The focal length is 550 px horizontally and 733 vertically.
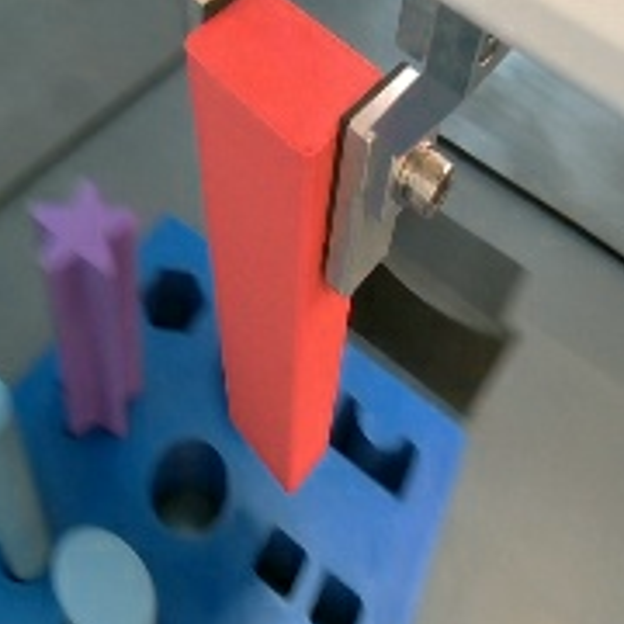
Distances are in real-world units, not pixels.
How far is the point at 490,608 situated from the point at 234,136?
1.000ft

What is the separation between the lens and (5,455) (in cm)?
18.3

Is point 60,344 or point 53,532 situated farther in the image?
point 53,532

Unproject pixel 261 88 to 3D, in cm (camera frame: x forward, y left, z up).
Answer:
(11.4, 1.1, 3.6)

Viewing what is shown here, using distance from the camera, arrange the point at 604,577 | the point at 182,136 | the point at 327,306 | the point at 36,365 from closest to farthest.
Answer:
the point at 327,306 → the point at 36,365 → the point at 604,577 → the point at 182,136

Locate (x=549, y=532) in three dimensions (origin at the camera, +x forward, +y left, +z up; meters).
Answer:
(0.380, -0.158, -0.110)

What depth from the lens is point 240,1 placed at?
0.127 m

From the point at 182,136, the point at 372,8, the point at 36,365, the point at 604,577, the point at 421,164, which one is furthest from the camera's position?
the point at 372,8

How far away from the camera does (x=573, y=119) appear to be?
0.548m

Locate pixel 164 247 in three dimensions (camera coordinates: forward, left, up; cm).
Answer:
(36.2, 10.1, 3.3)

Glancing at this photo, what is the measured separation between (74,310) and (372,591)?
0.591ft

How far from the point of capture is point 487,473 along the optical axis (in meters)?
0.393

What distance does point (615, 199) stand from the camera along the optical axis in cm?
54.1

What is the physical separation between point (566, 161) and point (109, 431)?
1.537 ft

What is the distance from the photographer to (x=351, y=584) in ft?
0.921

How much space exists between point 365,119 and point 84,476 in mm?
231

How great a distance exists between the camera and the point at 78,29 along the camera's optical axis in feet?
1.507

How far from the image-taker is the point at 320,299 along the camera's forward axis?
150 mm

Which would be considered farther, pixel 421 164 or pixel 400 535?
pixel 400 535

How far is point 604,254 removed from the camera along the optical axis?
545 millimetres

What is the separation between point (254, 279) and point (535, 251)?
1.435ft

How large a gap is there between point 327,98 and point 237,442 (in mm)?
215
